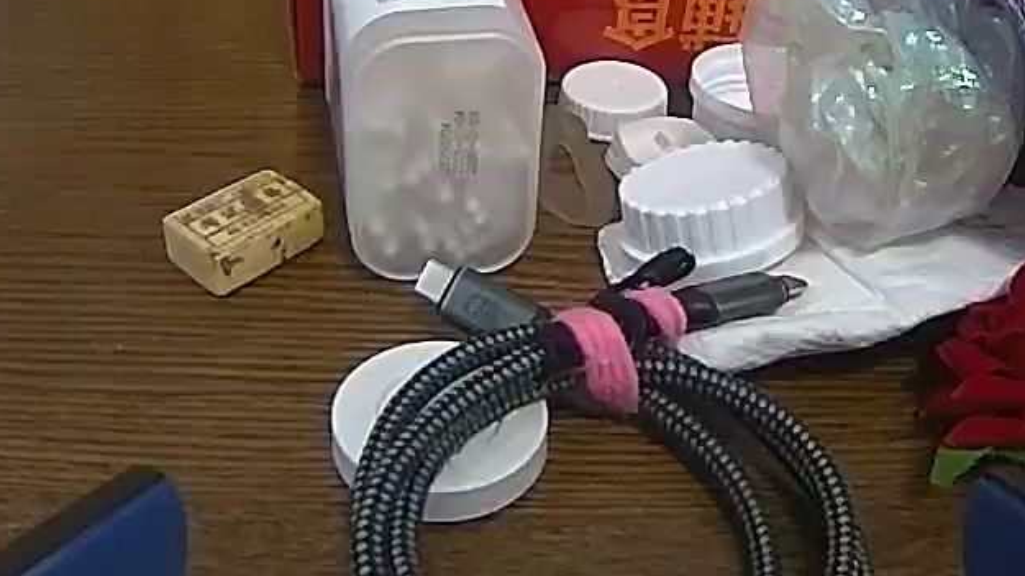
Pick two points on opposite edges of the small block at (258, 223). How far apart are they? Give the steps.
Real size ≈ 3.5 cm
Opposite edges: (175, 265), (313, 196)
Size in pixels = √((313 − 175)² + (265 − 196)²) = 154 px
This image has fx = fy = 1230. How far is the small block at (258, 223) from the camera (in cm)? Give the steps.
Depth = focal length × real size ÷ size in pixels = 1230 × 3.5 ÷ 154 = 28.0 cm
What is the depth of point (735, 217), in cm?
25.4
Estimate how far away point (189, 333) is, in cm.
25.3
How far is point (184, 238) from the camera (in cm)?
26.2
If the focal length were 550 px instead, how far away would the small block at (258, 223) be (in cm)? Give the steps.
Depth = focal length × real size ÷ size in pixels = 550 × 3.5 ÷ 154 = 12.5 cm
